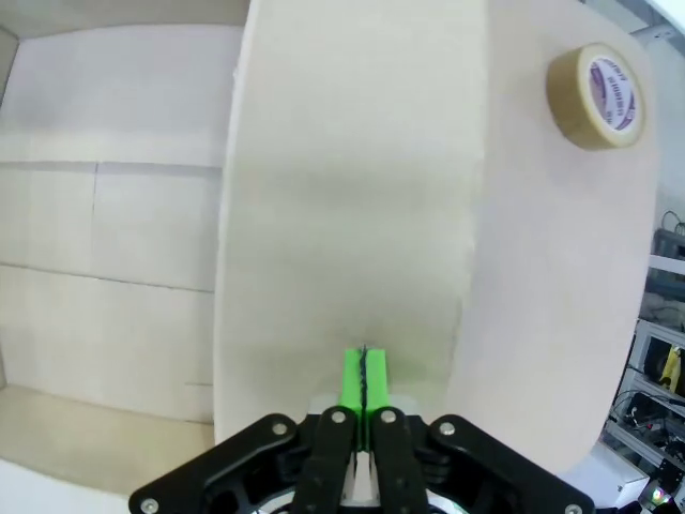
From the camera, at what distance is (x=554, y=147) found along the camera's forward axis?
0.328 m

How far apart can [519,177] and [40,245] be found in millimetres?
441

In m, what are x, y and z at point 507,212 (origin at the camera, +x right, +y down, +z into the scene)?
(0.153, -0.050, 0.329)

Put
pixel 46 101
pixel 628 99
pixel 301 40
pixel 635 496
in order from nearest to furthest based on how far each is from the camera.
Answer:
1. pixel 301 40
2. pixel 46 101
3. pixel 628 99
4. pixel 635 496

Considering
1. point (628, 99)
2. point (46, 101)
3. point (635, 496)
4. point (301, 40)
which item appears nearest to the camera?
point (301, 40)

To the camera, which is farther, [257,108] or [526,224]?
[526,224]

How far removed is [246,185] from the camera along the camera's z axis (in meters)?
0.188

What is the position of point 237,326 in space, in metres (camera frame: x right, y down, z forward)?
(-0.057, 0.032, 0.198)

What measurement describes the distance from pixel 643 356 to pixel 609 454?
53.0 centimetres

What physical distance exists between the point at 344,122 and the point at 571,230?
287mm

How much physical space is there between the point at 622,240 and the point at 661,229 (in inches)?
68.50

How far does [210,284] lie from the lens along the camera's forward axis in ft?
0.962

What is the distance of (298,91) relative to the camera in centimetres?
18.1

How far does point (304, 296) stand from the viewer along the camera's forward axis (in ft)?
0.642

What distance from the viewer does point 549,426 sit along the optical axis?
15.05 inches

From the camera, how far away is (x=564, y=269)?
0.351m

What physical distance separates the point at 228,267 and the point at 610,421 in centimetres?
212.5

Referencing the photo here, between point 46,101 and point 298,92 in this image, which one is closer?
point 298,92

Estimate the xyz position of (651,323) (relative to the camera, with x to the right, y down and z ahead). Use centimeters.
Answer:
(157.5, 29.5, 148.0)

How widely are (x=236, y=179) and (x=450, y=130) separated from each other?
0.115 m

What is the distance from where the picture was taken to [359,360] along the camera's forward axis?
131 mm

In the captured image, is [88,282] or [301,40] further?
[88,282]

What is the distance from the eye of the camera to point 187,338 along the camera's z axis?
0.296 m
